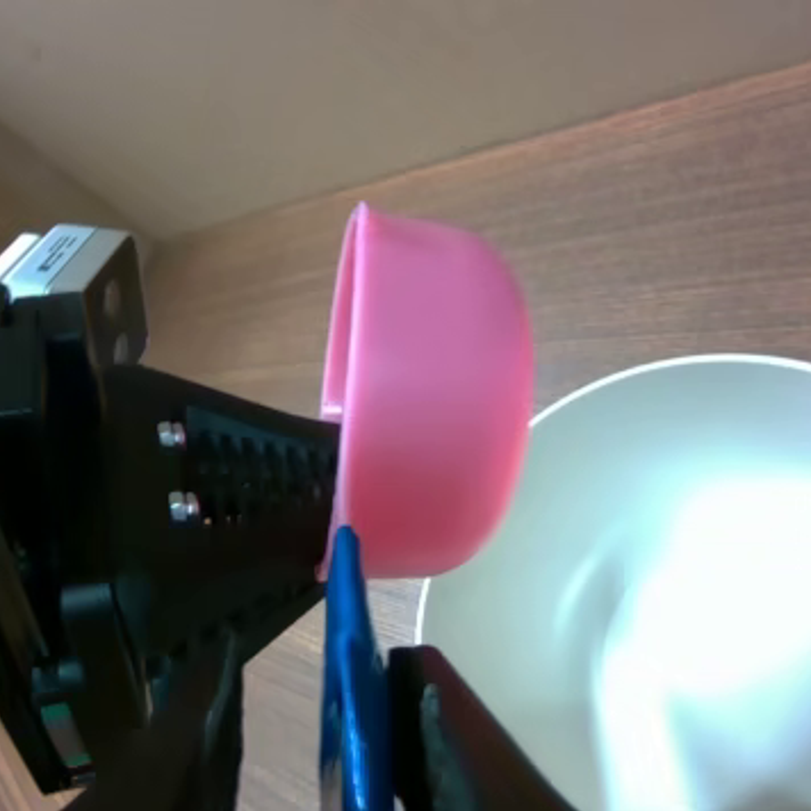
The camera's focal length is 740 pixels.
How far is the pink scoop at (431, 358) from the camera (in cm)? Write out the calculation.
Physical span ≈ 6.6 cm
Edge pixels: (403, 575), (449, 229)
Span in pixels = √((449 − 403)² + (575 − 229)²) = 349 px
Distance = focal length × physical span ÷ span in pixels = 740 × 6.6 ÷ 349 = 14.0 cm
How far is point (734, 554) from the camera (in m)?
0.259
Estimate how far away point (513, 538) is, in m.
0.281
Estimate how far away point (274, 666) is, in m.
0.451
